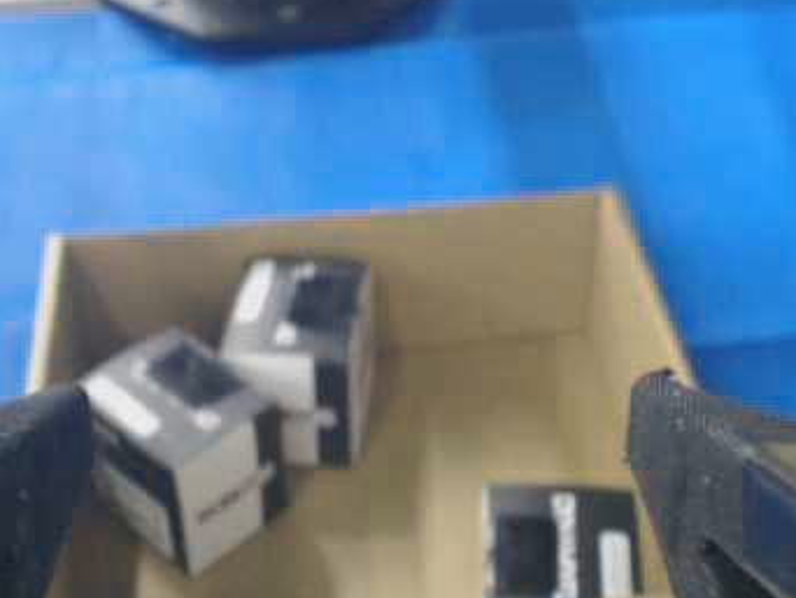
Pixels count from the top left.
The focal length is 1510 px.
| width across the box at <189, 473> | 7.9 centimeters. |
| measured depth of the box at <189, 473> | 49.8 centimeters. |
